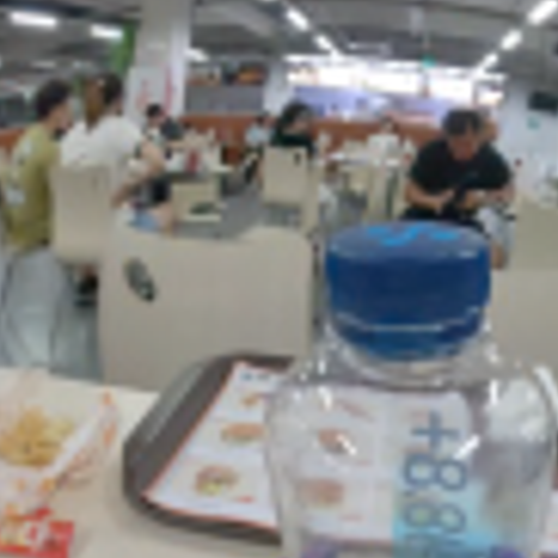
I need to know if pixel x=395, y=548 is closer than 0.037 meters to the camera. (Y/N)
=> N
Report the depth difference of pixel x=291, y=334 with respect to the tray at x=217, y=444. Give it in metres. Just the number.
=> 0.30
Would you say pixel x=107, y=131 sits under 0.9 meters away from the camera? (Y/N)
=> N
I'd like the distance from the camera to pixel x=279, y=248. Give it in metres. Just the number.
=> 0.79
Which one's nearer, pixel x=95, y=131 or pixel x=499, y=156?
=> pixel x=95, y=131
